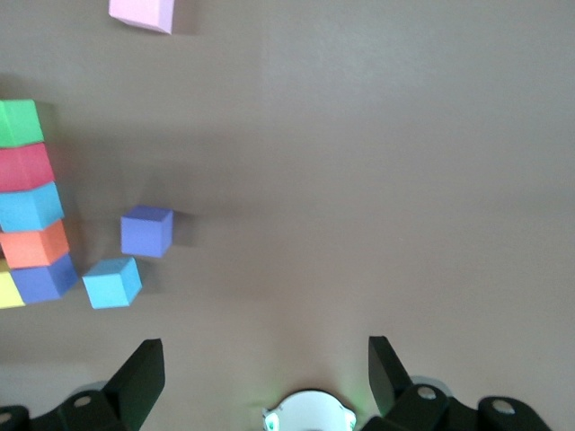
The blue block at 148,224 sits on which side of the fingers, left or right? Left
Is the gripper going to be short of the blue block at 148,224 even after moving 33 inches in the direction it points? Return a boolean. False
